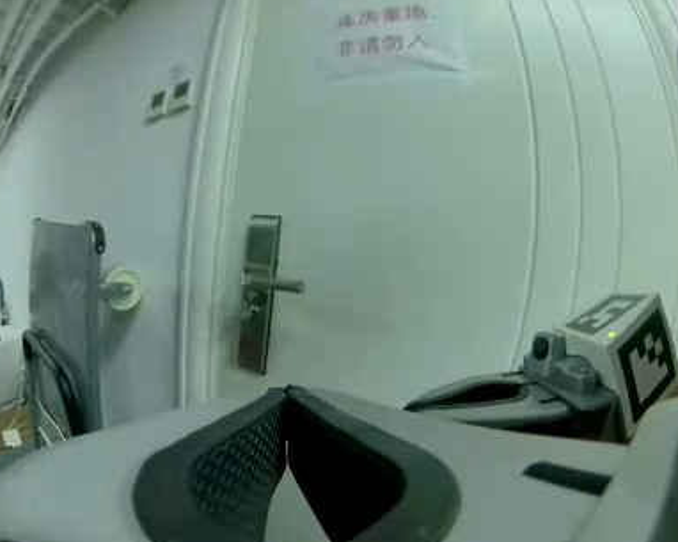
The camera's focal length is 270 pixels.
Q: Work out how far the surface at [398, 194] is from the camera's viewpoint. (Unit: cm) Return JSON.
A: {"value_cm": 45.1}
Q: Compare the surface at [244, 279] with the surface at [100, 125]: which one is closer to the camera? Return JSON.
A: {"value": "surface at [244, 279]"}
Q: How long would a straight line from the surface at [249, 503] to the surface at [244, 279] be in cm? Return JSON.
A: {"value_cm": 42.8}
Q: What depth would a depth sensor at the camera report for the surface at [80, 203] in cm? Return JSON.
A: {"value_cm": 77.3}
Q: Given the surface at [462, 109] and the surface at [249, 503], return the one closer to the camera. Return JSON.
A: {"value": "surface at [249, 503]"}
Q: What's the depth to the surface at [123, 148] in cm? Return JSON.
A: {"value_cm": 66.9}
